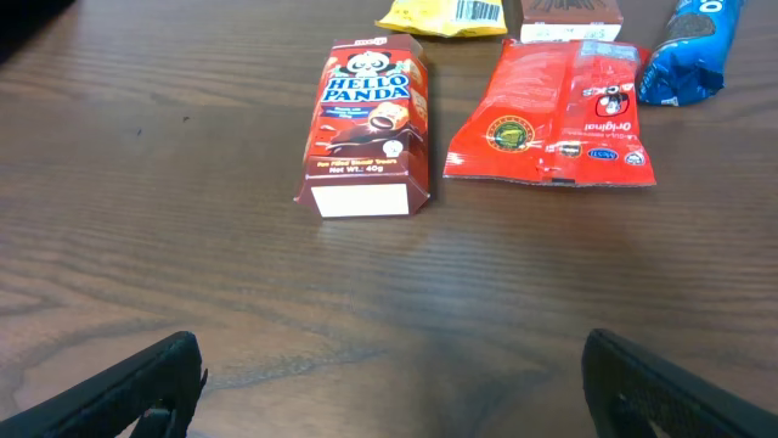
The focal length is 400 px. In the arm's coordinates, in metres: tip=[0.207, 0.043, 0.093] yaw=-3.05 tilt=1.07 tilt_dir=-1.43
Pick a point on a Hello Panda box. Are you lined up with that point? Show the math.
Hello Panda box: pixel (366, 180)
Spot straight below the gripper: (407, 431)
Error right in the picture ≈ -0.017 m
Error up in the picture ≈ 0.114 m
Picture right, in the arm's axes = (cos(yaw), sin(yaw)) = (cos(-3.05), sin(-3.05)) = (-0.996, -0.091)
Picture up, in the arm's axes = (-sin(yaw), cos(yaw)) = (0.091, -0.996)
Move = error right * picture right + error up * picture up = -0.017 * (-0.996, -0.091) + 0.114 * (0.091, -0.996) = (0.027, -0.112) m
New position = tip + move = (0.207, 0.043) + (0.027, -0.112) = (0.234, -0.069) m
Length of the move = sqrt(0.027^2 + (-0.112)^2) = 0.115 m
Lined up (within 0.02 m)? 0.115 >= 0.02, so no
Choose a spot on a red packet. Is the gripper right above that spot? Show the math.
Red packet: pixel (550, 133)
Spot straight below the gripper: (407, 431)
Error right in the picture ≈ 0.090 m
Error up in the picture ≈ 0.148 m
Picture right, in the arm's axes = (cos(yaw), sin(yaw)) = (cos(-3.05), sin(-3.05)) = (-0.996, -0.091)
Picture up, in the arm's axes = (-sin(yaw), cos(yaw)) = (0.091, -0.996)
Move = error right * picture right + error up * picture up = 0.090 * (-0.996, -0.091) + 0.148 * (0.091, -0.996) = (-0.076, -0.156) m
New position = tip + move = (0.207, 0.043) + (-0.076, -0.156) = (0.131, -0.113) m
Length of the move = sqrt((-0.076)^2 + (-0.156)^2) = 0.174 m
Lined up (within 0.02 m)? 0.174 >= 0.02, so no
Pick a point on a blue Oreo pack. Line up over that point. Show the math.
Blue Oreo pack: pixel (685, 68)
Spot straight below the gripper: (407, 431)
Error right in the picture ≈ 0.190 m
Error up in the picture ≈ 0.203 m
Picture right, in the arm's axes = (cos(yaw), sin(yaw)) = (cos(-3.05), sin(-3.05)) = (-0.996, -0.091)
Picture up, in the arm's axes = (-sin(yaw), cos(yaw)) = (0.091, -0.996)
Move = error right * picture right + error up * picture up = 0.190 * (-0.996, -0.091) + 0.203 * (0.091, -0.996) = (-0.171, -0.219) m
New position = tip + move = (0.207, 0.043) + (-0.171, -0.219) = (0.036, -0.176) m
Length of the move = sqrt((-0.171)^2 + (-0.219)^2) = 0.278 m
Already lined up (within 0.02 m)? 0.278 >= 0.02, so no
